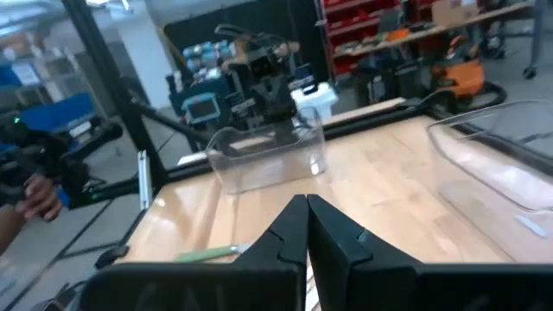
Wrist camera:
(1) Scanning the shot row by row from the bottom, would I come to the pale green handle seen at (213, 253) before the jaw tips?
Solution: Yes.
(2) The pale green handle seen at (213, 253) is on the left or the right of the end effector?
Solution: The pale green handle seen at (213, 253)? left.
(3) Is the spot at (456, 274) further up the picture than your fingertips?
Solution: No.
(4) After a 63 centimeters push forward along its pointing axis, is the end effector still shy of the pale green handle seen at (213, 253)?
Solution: no
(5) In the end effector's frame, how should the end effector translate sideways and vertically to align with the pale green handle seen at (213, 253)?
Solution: The gripper should go 11.0 centimeters to the left and 23.6 centimeters down.
